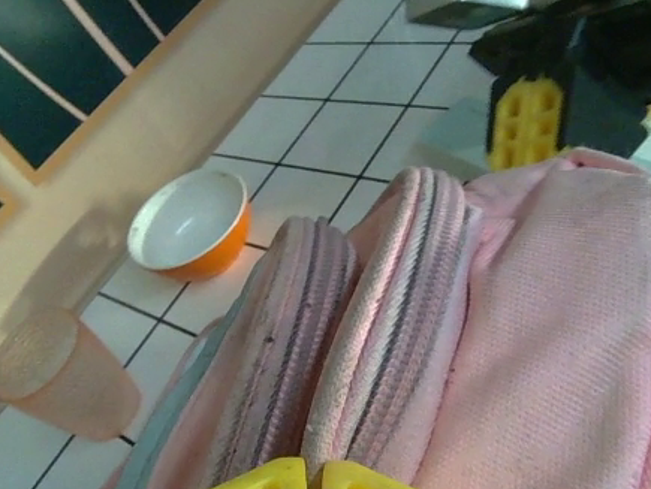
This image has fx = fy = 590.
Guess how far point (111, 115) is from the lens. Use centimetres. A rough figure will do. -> About 60 centimetres from the camera.
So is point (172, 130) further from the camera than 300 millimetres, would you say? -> Yes.
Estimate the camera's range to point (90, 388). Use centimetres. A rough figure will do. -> Roughly 41 centimetres.
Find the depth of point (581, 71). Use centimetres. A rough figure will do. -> About 26 centimetres.
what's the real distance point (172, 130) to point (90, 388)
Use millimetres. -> That's roughly 342 millimetres.
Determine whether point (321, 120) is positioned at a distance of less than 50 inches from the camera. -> Yes.
